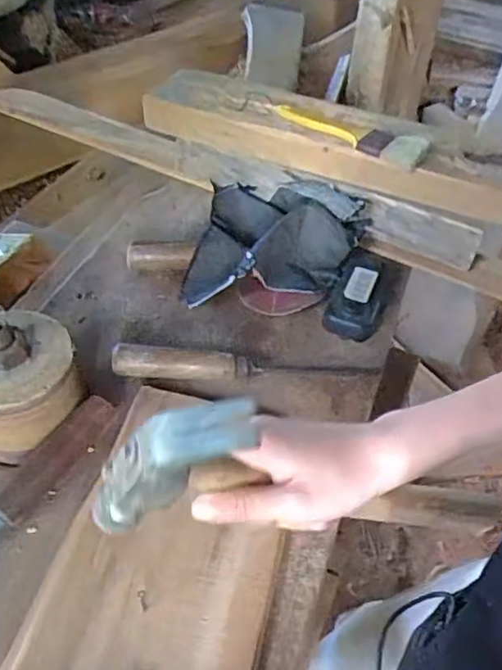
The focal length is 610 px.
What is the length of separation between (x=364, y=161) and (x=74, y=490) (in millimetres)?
442

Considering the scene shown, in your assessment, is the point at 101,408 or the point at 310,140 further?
the point at 310,140

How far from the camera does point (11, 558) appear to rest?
0.441 meters

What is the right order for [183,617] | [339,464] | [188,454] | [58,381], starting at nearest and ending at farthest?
[188,454], [339,464], [183,617], [58,381]

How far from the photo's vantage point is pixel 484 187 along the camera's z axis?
654 millimetres

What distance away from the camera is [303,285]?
0.642 metres

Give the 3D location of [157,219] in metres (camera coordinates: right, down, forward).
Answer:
(-0.110, -0.136, 0.729)

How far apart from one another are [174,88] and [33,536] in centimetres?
52.2

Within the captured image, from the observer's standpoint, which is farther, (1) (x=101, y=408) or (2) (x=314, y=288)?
(2) (x=314, y=288)

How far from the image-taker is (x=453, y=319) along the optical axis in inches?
57.98

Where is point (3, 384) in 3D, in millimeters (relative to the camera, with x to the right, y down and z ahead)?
(-186, 38, 462)

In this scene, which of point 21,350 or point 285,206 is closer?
point 21,350

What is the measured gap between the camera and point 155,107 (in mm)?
713

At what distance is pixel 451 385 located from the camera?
4.916 feet

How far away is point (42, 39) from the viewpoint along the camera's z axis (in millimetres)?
2563

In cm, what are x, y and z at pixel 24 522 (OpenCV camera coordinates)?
(-17.0, 14.1, 45.7)

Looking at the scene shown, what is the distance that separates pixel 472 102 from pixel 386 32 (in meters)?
0.472

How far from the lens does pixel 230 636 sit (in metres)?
0.406

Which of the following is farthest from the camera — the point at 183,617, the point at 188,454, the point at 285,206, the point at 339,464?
the point at 285,206

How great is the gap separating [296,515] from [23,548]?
234 mm

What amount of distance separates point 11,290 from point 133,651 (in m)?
0.444

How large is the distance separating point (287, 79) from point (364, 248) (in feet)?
7.120

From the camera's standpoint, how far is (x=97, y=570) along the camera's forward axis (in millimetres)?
415
